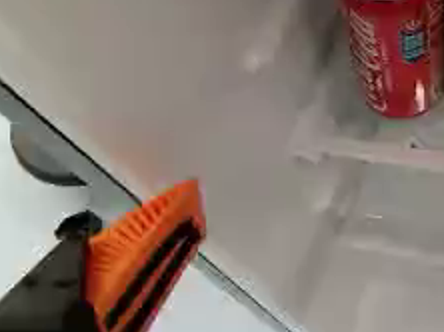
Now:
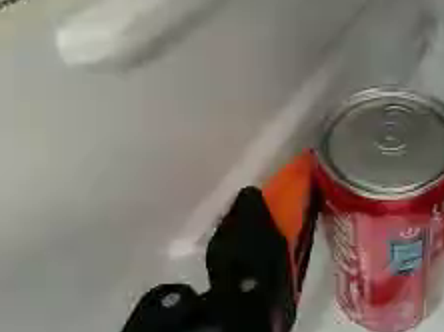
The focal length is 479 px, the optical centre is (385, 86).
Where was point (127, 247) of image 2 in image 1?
[221, 58]
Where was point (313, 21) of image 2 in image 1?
out of view
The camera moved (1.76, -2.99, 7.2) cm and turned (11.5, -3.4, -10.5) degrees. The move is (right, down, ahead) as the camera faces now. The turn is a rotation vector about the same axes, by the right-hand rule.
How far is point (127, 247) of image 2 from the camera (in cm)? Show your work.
Same point in image 1: (221, 58)
Lens distortion: small
With the camera's turn undone = (221, 58) rotated by (-11.5, 3.4, 10.5) degrees = (251, 127)
Parallax in x = 251 - 127 = 124 px
Pixels from centre = 251 - 385 = -134 px
Depth = (focal length * move right - pixels from centre * move ahead) / parallax = (479 * 1.76 - (-134) * 7.2) / 124 = (843.04 - (-964.8)) / 124 = 1807.84 / 124 = 14.6 cm
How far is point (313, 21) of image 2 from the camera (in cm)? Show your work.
Same point in image 1: out of view, so can't triangulate
Depth by eye ~ 21.5 cm
